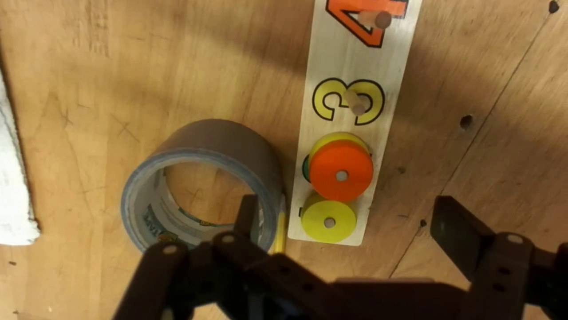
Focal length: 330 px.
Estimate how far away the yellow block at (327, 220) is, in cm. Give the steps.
Physical size ≈ 3.6 cm
Endpoints: (302, 212), (353, 229)
Size in pixels = √((353 - 302)² + (229 - 212)²) = 54 px
Distance from the camera = focal length × physical size / size in pixels = 330 × 3.6 / 54 = 22.0 cm
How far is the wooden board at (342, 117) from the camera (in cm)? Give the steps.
Physical size ≈ 5.5 cm
Endpoints: (302, 112), (390, 123)
Size in pixels = √((390 - 302)² + (123 - 112)²) = 89 px
Distance from the camera = focal length × physical size / size in pixels = 330 × 5.5 / 89 = 20.4 cm
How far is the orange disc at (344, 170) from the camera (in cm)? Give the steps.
Physical size ≈ 3.6 cm
Endpoints: (309, 170), (372, 170)
Size in pixels = 372 - 309 = 63 px
Distance from the camera = focal length × physical size / size in pixels = 330 × 3.6 / 63 = 18.9 cm
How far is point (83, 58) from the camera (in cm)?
19.8
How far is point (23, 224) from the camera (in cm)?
24.8
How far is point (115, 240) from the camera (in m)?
0.26
